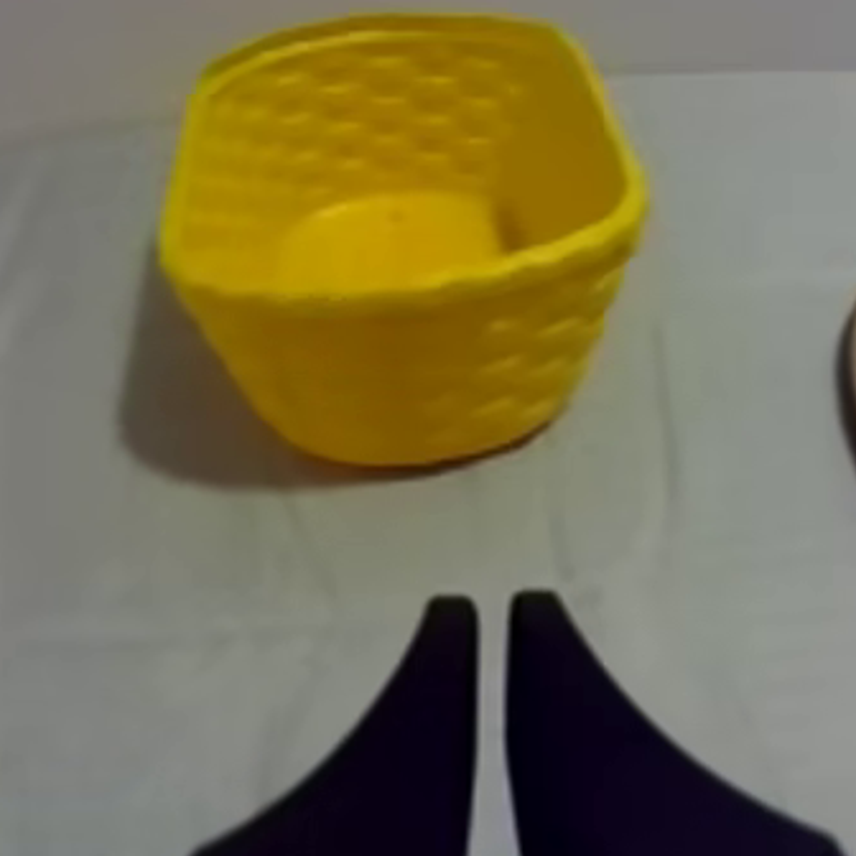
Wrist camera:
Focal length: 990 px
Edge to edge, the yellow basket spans 0.177 metres.
